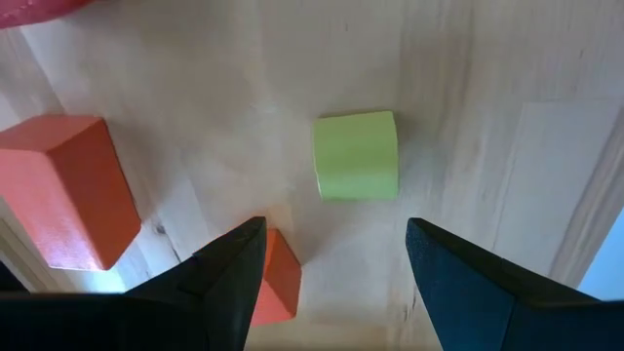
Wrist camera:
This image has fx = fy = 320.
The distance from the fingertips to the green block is 30 mm.
